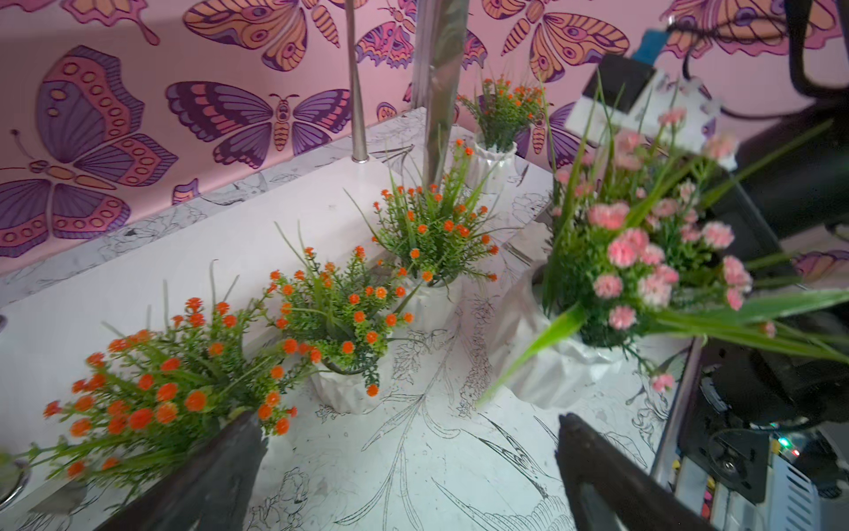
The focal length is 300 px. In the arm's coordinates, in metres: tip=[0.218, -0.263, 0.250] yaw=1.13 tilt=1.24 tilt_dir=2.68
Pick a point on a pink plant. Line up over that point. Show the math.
Pink plant: at (608, 282)
Where the gripper would land: (392, 517)
Gap right in the picture ≈ 0.091 m
Gap up in the picture ≈ 0.057 m
Picture right, in the arm's axes = (cos(yaw), sin(yaw)) = (cos(1.13), sin(1.13)) = (0.427, 0.904)
Picture up, in the arm's axes = (-sin(yaw), cos(yaw)) = (-0.904, 0.427)
Move = gap right × picture right + gap up × picture up = 0.091 × (0.427, 0.904) + 0.057 × (-0.904, 0.427) = (-0.013, 0.107) m
New position = tip + move = (0.218, -0.263) + (-0.013, 0.107) = (0.205, -0.156) m
Distance to move = √((-0.013)² + 0.107²) = 0.108 m
Lined up before the move (within 0.02 m)? 0.108 ≥ 0.02, so no
